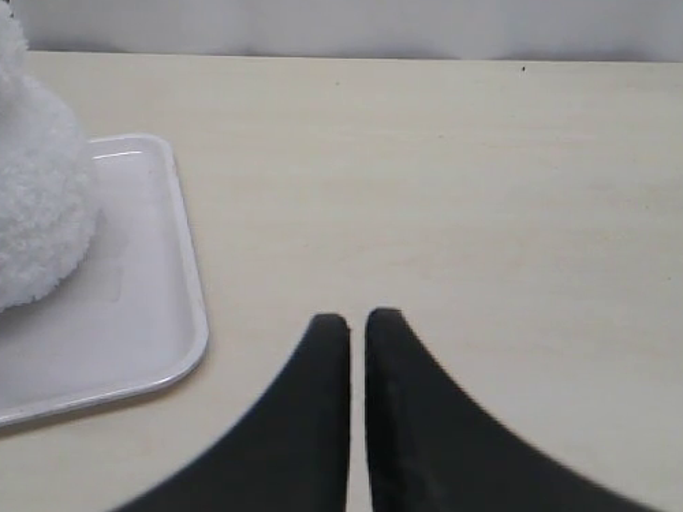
<question>Estimate depth: the point at (x=462, y=134). Roughly is fine. Use a full sentence.</question>
<answer>In camera coordinates, the point at (x=462, y=134) has a depth of 0.55 m.</answer>
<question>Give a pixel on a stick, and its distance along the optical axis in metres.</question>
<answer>I can't see the stick here.</answer>
<question>Does the tray sit beyond the 0.8 m mark from the camera?</question>
<answer>no</answer>
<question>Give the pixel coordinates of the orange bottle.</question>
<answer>I can't find the orange bottle in this picture.</answer>
